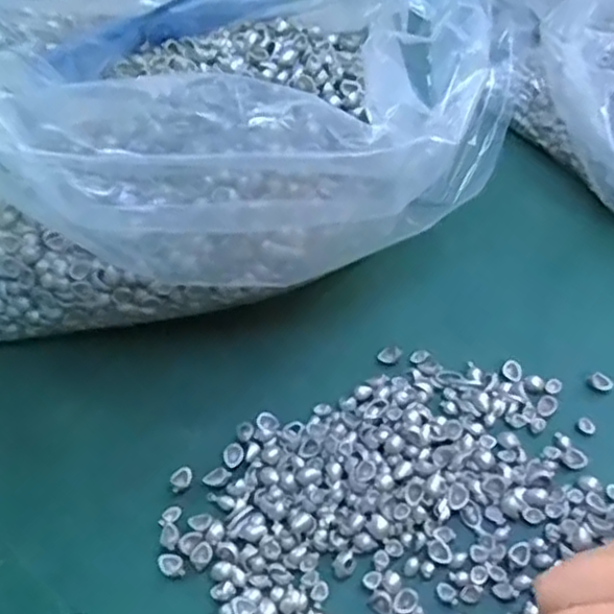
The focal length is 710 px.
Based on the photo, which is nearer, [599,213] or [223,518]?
[223,518]

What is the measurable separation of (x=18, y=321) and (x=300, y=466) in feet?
0.617

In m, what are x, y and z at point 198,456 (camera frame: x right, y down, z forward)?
(-0.058, 0.081, 0.383)

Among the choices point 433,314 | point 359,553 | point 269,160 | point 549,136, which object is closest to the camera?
point 359,553

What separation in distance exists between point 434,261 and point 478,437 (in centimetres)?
12.6

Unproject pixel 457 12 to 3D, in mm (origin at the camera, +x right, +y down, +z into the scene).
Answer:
(78, -152, 372)

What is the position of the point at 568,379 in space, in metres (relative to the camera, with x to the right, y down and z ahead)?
(0.149, 0.041, 0.399)

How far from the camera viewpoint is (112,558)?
1.157 ft

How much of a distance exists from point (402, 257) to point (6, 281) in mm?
234

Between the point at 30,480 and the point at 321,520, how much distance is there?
15.8 cm

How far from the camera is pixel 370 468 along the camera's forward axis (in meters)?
0.364

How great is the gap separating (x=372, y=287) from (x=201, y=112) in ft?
0.467

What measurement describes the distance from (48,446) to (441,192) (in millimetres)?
260

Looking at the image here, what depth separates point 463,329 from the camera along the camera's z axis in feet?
1.376

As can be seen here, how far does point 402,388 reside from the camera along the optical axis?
1.298 feet

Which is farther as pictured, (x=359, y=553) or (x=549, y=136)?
(x=549, y=136)

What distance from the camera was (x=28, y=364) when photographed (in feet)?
1.407

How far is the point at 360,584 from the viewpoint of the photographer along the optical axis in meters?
0.333

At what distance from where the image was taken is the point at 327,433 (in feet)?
1.253

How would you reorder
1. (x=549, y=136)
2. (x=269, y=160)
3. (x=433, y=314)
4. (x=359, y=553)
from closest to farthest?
1. (x=359, y=553)
2. (x=269, y=160)
3. (x=433, y=314)
4. (x=549, y=136)

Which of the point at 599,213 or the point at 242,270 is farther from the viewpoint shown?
the point at 599,213

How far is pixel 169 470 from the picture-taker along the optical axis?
0.381 meters

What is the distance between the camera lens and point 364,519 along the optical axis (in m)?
0.348
